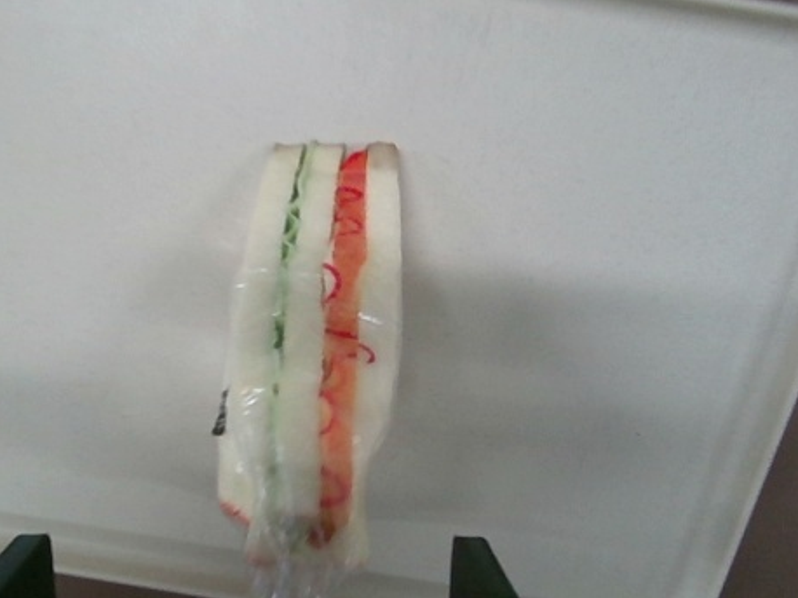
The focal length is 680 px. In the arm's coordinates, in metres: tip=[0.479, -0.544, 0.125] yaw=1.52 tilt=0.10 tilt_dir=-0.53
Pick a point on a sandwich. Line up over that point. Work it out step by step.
Sandwich: at (314, 391)
Going straight down, the gripper lands at: (271, 478)
Error right in the picture ≈ 0.012 m
Error up in the picture ≈ 0.024 m
Picture right, in the arm's axes = (cos(yaw), sin(yaw)) = (cos(1.52), sin(1.52)) = (0.051, 0.999)
Picture up, in the arm's axes = (-sin(yaw), cos(yaw)) = (-0.999, 0.051)
Move = error right × picture right + error up × picture up = 0.012 × (0.051, 0.999) + 0.024 × (-0.999, 0.051) = (-0.023, 0.013) m
Goal = tip + move = (0.479, -0.544) + (-0.023, 0.013) = (0.456, -0.531) m
Distance to move = √((-0.023)² + 0.013²) = 0.026 m
Lined up before the move (within 0.02 m)? 0.026 ≥ 0.02, so no
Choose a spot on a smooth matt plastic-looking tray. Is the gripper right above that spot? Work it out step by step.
Smooth matt plastic-looking tray: at (7, 251)
Going straight down, the gripper lands at: (271, 478)
Error right in the picture ≈ -0.113 m
Error up in the picture ≈ 0.054 m
Picture right, in the arm's axes = (cos(yaw), sin(yaw)) = (cos(1.52), sin(1.52)) = (0.051, 0.999)
Picture up, in the arm's axes = (-sin(yaw), cos(yaw)) = (-0.999, 0.051)
Move = error right × picture right + error up × picture up = -0.113 × (0.051, 0.999) + 0.054 × (-0.999, 0.051) = (-0.060, -0.110) m
Goal = tip + move = (0.479, -0.544) + (-0.060, -0.110) = (0.419, -0.654) m
Distance to move = √((-0.060)² + (-0.110)²) = 0.125 m
Lined up (within 0.02 m)? 0.125 ≥ 0.02, so no
